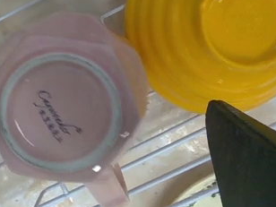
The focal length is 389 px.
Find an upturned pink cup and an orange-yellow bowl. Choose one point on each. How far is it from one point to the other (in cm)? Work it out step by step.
Upturned pink cup: at (64, 116), depth ≈ 14.4 cm
Orange-yellow bowl: at (219, 17), depth ≈ 20.9 cm
Difference across the image ≈ 9.1 cm
Depth difference = 20.9 − 14.4 = 6.5 cm
Straight-line distance = √(difference across the image² + depth difference²) = √(9.1² + 6.5²) = 11.2 cm
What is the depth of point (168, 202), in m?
0.299
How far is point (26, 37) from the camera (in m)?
0.148
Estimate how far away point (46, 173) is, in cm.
14.7
